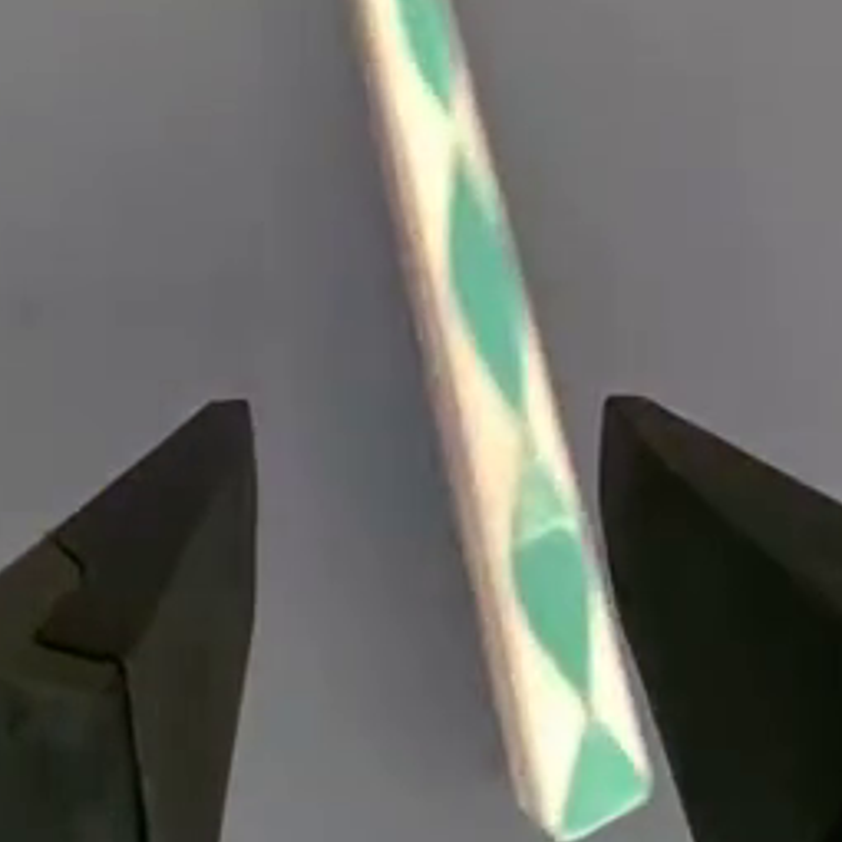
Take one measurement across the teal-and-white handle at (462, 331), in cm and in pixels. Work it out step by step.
True span ≈ 1.3 cm
Opposite edges: (421, 341), (531, 316)
Span in the image = √((531 - 421)² + (341 - 316)²) = 113 px
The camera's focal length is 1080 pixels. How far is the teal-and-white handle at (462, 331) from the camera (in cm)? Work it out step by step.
Depth = focal length · true span / span in the image = 1080 · 1.3 / 113 = 12.4 cm
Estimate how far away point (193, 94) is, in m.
0.13
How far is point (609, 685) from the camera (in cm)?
12.5
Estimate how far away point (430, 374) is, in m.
0.13
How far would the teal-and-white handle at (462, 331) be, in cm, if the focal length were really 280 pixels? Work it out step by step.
Depth = focal length · true span / span in the image = 280 · 1.3 / 113 = 3.2 cm
